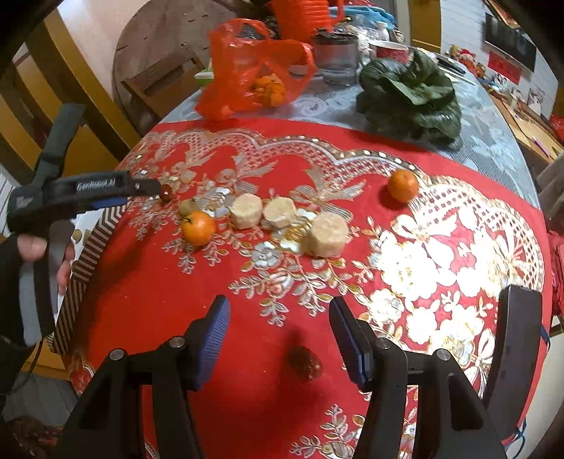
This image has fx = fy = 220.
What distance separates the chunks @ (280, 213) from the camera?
approximately 0.196 m
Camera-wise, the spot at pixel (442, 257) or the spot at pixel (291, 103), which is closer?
the spot at pixel (442, 257)
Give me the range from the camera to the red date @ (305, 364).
approximately 0.137 m
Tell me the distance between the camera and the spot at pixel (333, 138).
approximately 0.251 m
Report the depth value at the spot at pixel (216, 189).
approximately 0.254 m
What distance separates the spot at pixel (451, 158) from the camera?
approximately 0.201 m
